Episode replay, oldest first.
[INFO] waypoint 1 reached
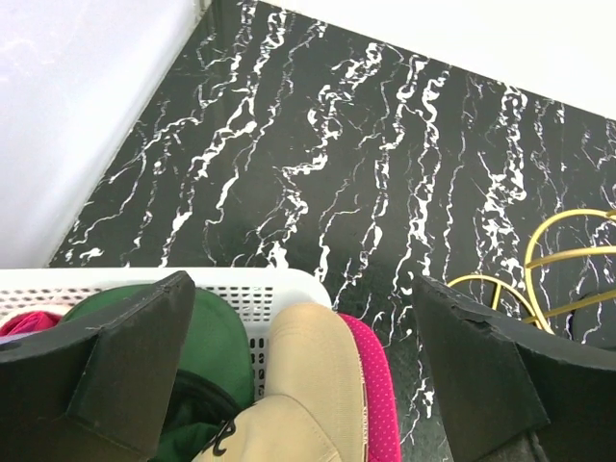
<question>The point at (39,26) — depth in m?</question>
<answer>~0.332 m</answer>
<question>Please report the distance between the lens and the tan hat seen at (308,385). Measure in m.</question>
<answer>~0.269 m</answer>
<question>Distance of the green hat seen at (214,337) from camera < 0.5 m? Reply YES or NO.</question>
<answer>YES</answer>
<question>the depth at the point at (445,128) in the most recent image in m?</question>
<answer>~0.556 m</answer>
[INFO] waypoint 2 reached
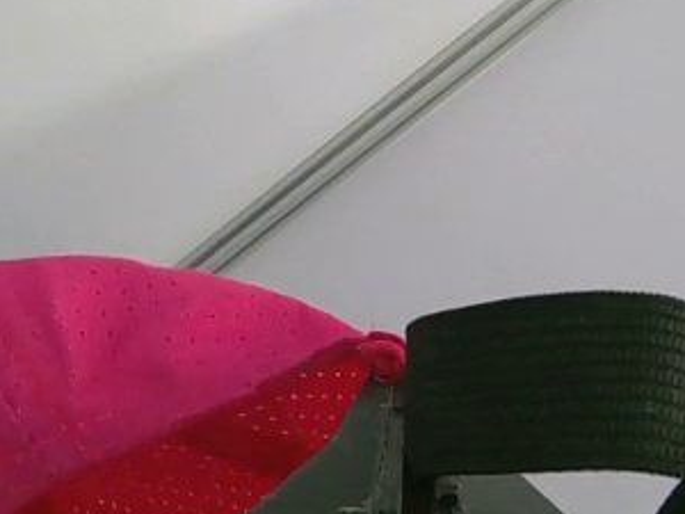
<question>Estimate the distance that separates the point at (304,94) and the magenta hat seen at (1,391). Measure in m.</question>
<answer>~0.728 m</answer>
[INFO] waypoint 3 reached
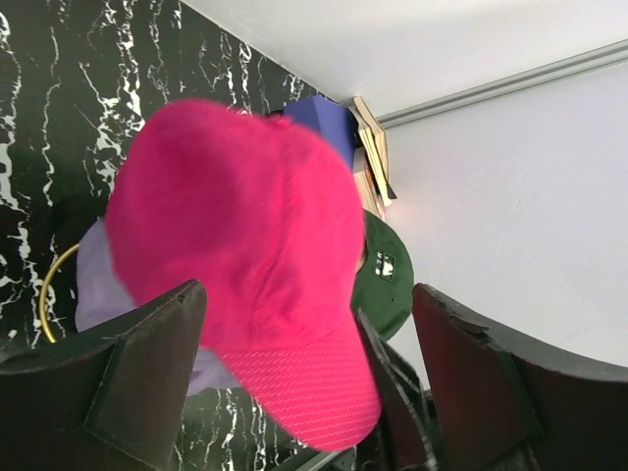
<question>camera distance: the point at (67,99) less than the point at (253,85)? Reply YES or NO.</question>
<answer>YES</answer>
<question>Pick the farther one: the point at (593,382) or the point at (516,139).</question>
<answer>the point at (516,139)</answer>
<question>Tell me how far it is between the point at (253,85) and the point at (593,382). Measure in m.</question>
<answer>~0.684 m</answer>
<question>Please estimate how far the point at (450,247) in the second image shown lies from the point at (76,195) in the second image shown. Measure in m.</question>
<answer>~0.354 m</answer>
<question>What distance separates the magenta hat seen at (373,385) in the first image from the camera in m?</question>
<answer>~0.253 m</answer>
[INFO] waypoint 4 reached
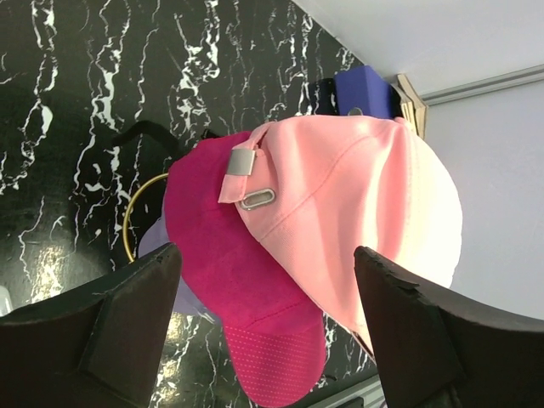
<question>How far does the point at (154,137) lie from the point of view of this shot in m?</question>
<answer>~0.399 m</answer>
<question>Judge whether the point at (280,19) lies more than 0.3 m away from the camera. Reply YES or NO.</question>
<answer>YES</answer>
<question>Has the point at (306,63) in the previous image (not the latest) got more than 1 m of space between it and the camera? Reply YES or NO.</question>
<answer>NO</answer>
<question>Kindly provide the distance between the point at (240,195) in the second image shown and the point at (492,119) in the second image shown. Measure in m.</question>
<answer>~0.275 m</answer>
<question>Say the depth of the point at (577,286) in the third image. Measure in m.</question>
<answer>~0.755 m</answer>
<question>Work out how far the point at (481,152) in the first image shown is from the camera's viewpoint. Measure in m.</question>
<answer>~0.548 m</answer>
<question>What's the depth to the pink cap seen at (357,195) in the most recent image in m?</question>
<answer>~0.199 m</answer>
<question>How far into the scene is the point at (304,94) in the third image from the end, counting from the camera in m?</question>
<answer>~0.873 m</answer>
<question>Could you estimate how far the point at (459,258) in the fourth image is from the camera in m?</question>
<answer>~0.814 m</answer>
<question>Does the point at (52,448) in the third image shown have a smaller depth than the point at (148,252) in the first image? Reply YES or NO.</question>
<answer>YES</answer>
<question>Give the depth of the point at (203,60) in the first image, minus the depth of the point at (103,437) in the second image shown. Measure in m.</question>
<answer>0.380 m</answer>
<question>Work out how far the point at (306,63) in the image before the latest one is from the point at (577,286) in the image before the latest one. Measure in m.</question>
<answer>~0.691 m</answer>
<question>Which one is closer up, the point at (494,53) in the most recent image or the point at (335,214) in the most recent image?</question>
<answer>the point at (335,214) in the most recent image</answer>
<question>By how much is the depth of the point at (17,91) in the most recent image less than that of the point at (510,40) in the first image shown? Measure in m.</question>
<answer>0.244 m</answer>
